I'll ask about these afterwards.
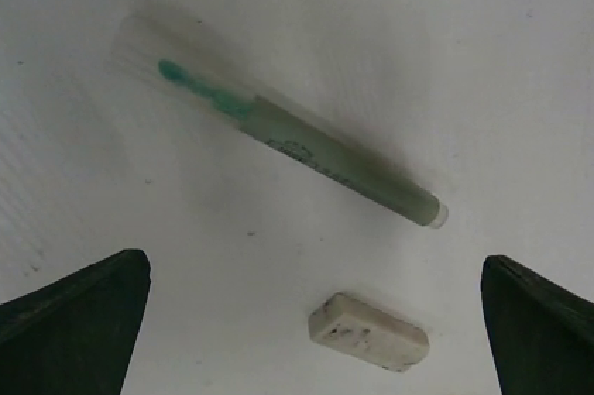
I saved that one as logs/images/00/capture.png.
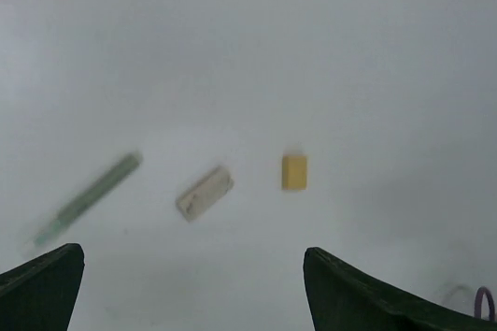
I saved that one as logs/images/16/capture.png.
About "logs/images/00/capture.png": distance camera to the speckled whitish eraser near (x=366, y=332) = 22.2cm
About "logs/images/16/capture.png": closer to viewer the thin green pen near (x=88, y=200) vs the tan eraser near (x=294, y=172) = the thin green pen
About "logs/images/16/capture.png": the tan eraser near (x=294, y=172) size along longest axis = 4.0cm
